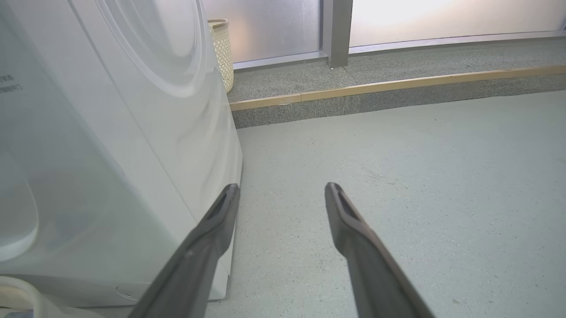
(1) I want to know how far pixel (307, 283) is from the camera.
Solution: 43.6 centimetres, roughly.
(2) When you look at this photo, can you tell me which of the two, pixel (364, 261) or the raised stone step at (398, 88), is positioned farther away from the camera that took it?
Solution: The raised stone step at (398, 88) is the farther one.
(3) Estimate, in the real 3D scene, the distance from the raised stone step at (398, 88) to pixel (307, 283).
Solution: Best guess: 79.8 centimetres.
(4) distance camera pixel (130, 267)
Solution: Pixel (130, 267) sits about 29.2 centimetres away.
(5) What is the depth value of pixel (167, 210)?
Solution: It's about 25.5 centimetres away.
